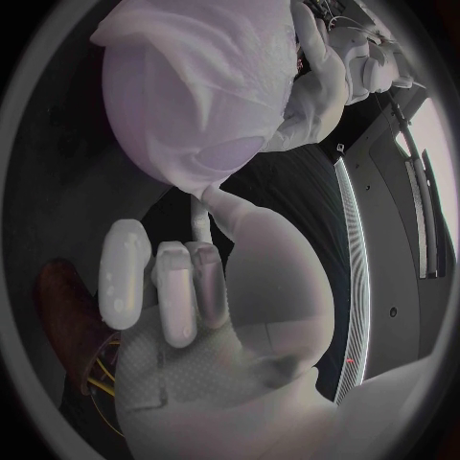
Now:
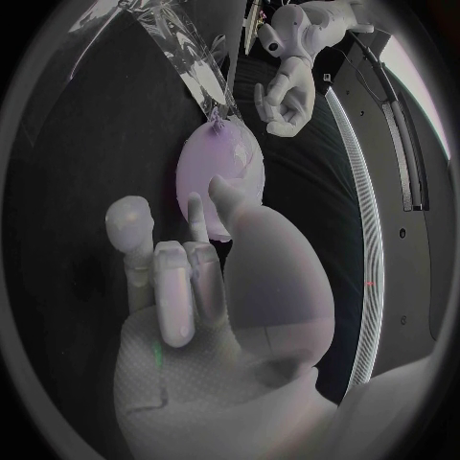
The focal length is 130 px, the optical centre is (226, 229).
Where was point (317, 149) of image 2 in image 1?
[320, 206]
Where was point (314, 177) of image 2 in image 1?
[312, 232]
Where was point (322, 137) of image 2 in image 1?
[326, 198]
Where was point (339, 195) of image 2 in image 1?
[333, 260]
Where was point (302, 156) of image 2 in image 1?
[304, 207]
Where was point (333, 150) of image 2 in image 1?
[334, 215]
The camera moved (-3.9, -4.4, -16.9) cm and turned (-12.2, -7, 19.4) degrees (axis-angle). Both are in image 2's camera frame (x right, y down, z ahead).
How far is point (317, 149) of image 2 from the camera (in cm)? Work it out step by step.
Same point in image 1: (320, 206)
Lens distortion: too large to triangulate
Depth by eye ≈ 108.5 cm
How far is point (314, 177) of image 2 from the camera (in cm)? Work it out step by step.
Same point in image 1: (312, 232)
Lens distortion: too large to triangulate
Depth by eye ≈ 96.9 cm
